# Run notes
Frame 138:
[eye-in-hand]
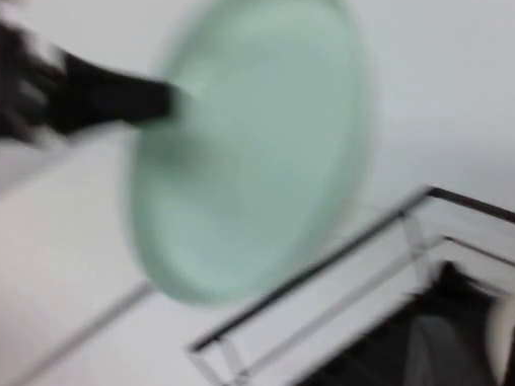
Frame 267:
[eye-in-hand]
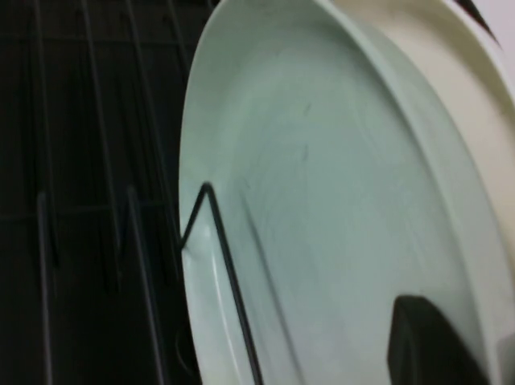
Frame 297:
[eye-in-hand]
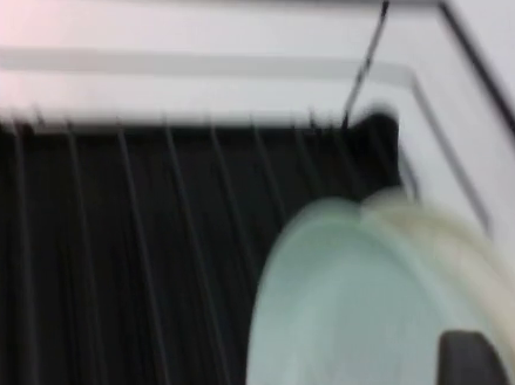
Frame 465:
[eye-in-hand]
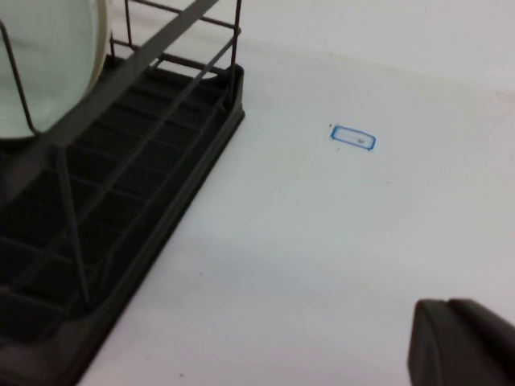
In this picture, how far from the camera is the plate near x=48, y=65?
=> approximately 12.1 inches
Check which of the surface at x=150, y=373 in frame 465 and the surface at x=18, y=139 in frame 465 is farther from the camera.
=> the surface at x=18, y=139 in frame 465
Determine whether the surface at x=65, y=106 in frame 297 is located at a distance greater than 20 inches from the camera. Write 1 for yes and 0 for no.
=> 0
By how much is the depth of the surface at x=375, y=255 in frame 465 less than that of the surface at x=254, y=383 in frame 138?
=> 8.4 inches
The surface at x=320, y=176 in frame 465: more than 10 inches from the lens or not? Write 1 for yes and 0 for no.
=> 1
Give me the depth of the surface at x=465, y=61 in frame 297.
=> approximately 21.7 inches
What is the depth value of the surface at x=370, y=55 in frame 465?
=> approximately 22.3 inches
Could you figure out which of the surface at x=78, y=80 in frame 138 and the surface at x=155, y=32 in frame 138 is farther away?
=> the surface at x=155, y=32 in frame 138
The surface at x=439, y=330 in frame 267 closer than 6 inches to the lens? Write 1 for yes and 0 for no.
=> 1
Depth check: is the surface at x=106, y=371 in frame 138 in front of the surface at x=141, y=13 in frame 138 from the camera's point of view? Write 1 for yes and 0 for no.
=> 1
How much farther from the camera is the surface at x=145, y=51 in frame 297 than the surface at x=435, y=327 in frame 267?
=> 14.6 inches
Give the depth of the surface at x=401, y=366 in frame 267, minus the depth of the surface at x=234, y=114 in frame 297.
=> -13.8 inches
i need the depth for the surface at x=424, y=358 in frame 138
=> approximately 4.0 inches
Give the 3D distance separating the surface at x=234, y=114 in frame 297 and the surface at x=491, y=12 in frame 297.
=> approximately 9.6 inches
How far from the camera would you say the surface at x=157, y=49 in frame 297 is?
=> approximately 18.6 inches
